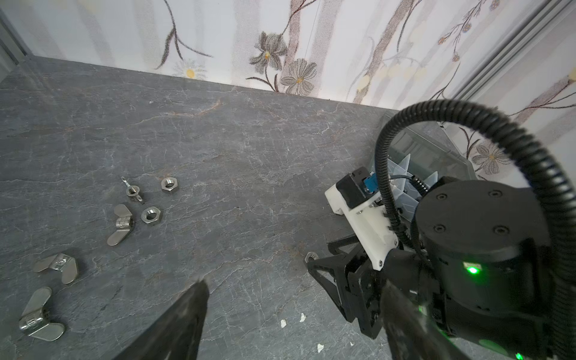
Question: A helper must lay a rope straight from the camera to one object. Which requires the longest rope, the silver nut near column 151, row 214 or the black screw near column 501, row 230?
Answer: the silver nut

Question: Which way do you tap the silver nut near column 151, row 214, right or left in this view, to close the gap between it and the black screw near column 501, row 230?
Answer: right

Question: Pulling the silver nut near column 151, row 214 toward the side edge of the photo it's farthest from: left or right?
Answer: right

